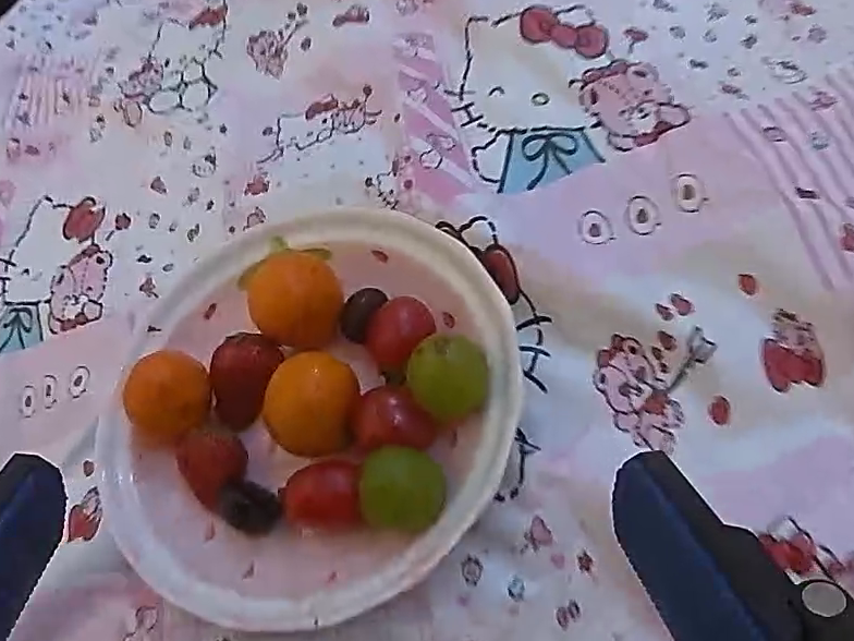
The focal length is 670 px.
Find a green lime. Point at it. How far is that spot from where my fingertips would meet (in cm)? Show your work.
Where the fingertips would meet: pixel (343, 453), depth: about 12.9 cm
Green lime: pixel (398, 480), depth: about 23.7 cm
Forward = object depth - fingertip depth = 23.7 - 12.9 = 10.8 cm
Right of the fingertips: about 2.1 cm
Down from the fingertips: about 4.1 cm
Straight-line distance = sqrt(forward^2 + right^2 + down^2) = sqrt(10.8^2 + 2.1^2 + 4.1^2) = 11.7 cm
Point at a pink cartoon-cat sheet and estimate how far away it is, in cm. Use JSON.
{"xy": [828, 131], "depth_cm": 23.3}
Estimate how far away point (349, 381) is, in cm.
27.0
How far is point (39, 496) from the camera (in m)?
0.104
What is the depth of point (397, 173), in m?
0.336
